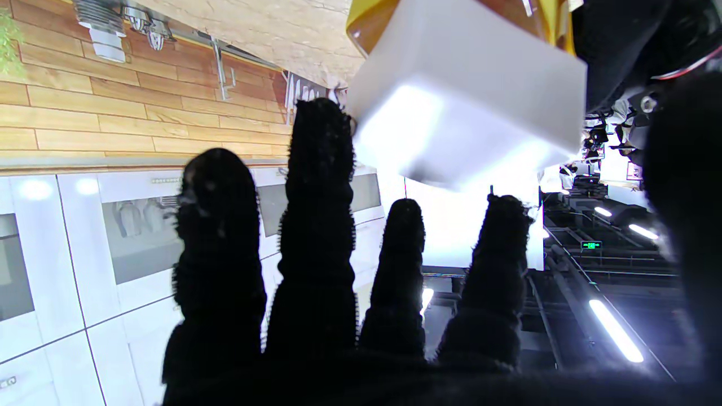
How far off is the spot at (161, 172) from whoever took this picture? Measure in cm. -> The camera is 51.6 cm from the spot at (161, 172).
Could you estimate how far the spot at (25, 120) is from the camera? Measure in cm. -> Its depth is about 37.2 cm.
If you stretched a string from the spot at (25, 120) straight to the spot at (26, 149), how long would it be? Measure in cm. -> ~3.7 cm
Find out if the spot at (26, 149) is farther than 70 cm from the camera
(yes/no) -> No
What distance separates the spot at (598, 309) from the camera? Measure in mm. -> It's about 3363 mm away.
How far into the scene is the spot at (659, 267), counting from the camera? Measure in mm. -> Roughly 4132 mm.
